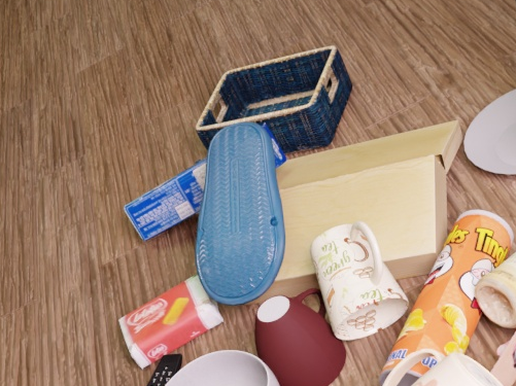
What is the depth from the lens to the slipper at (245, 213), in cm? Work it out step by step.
Edges: (240, 123), (239, 304)
True size across the line of sight ≈ 20.3 cm
Apparent size = √((240 − 239)² + (304 − 123)²) = 181 px
Focal length ≈ 950 px
Depth = focal length × true size ÷ apparent size = 950 × 20.3 ÷ 181 = 106.5 cm
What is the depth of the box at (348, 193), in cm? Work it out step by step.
Edges: (263, 297), (458, 121)
True size across the line of sight ≈ 30.6 cm
Apparent size = √((458 − 263)² + (297 − 121)²) = 263 px
Depth = focal length × true size ÷ apparent size = 950 × 30.6 ÷ 263 = 110.5 cm
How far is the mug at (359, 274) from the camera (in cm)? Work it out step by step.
Edges: (325, 231), (378, 331)
True size across the line of sight ≈ 11.3 cm
Apparent size = √((378 − 325)² + (331 − 231)²) = 113 px
Depth = focal length × true size ÷ apparent size = 950 × 11.3 ÷ 113 = 95.0 cm
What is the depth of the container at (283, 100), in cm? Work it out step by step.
Edges: (196, 124), (352, 90)
True size across the line of sight ≈ 22.2 cm
Apparent size = √((352 − 196)² + (124 − 90)²) = 160 px
Depth = focal length × true size ÷ apparent size = 950 × 22.2 ÷ 160 = 131.8 cm
